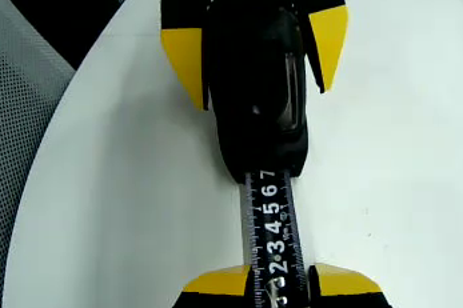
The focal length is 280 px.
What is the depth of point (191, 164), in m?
0.17
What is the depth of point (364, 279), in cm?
8.6
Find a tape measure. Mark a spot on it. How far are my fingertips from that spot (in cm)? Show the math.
Where the fingertips would meet: at (282, 263), depth ≈ 12.5 cm
Tape measure: at (282, 294), depth ≈ 10.7 cm
Ahead = object depth - fingertip depth = 10.7 - 12.5 = -1.8 cm
Right of the fingertips ≈ 0.0 cm
Down from the fingertips ≈ 0.7 cm
Straight-line distance = sqrt(ahead^2 + right^2 + down^2) = sqrt((-1.8)^2 + 0.0^2 + 0.7^2) = 1.9 cm
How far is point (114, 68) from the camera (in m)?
0.24
